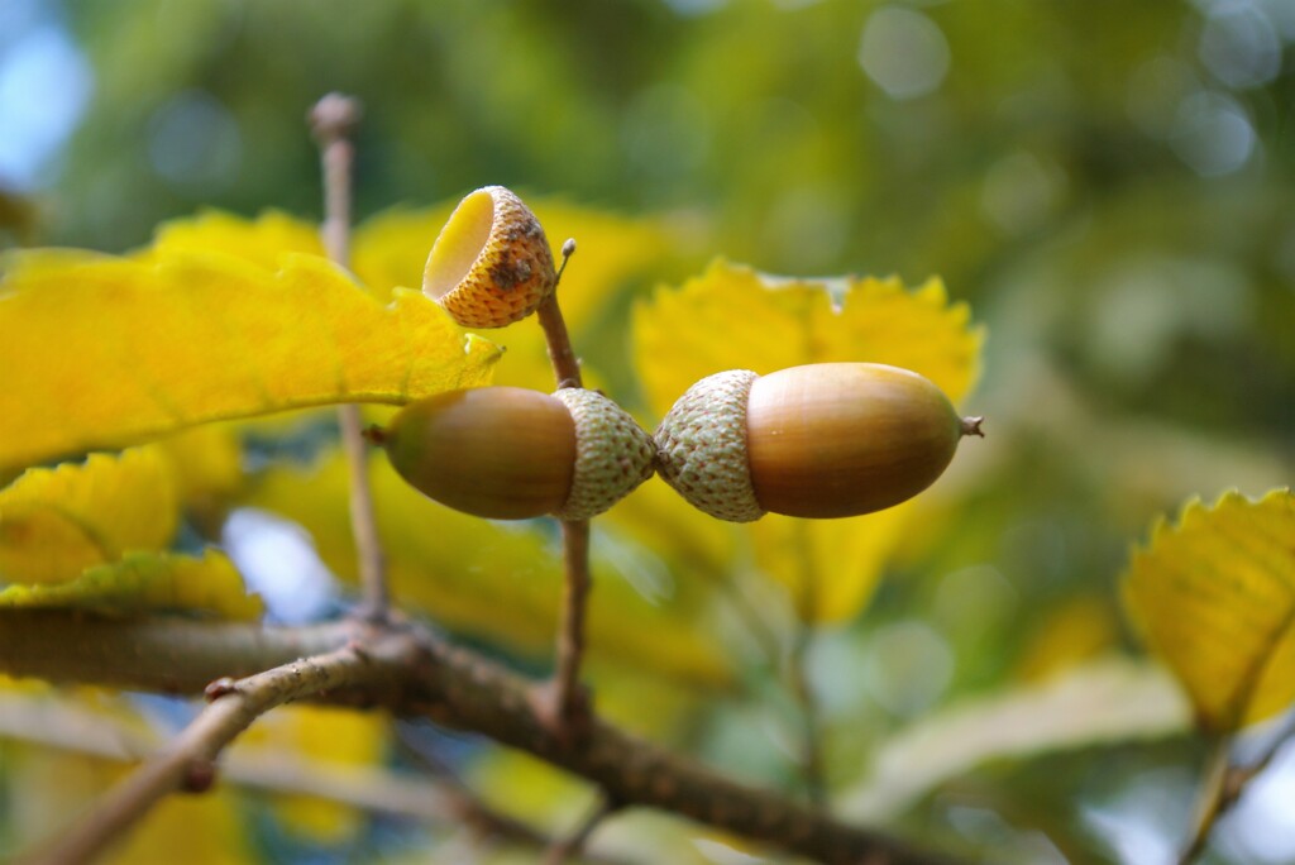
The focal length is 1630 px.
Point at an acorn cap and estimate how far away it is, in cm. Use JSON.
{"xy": [711, 447], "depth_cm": 12.3}
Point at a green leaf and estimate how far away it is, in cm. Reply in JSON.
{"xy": [1017, 731], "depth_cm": 20.7}
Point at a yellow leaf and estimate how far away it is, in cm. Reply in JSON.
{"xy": [493, 573], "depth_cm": 18.4}
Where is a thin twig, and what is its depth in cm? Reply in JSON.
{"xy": [337, 245], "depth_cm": 16.8}
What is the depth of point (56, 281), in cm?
11.3
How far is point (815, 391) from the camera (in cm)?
12.2
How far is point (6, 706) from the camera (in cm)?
21.3
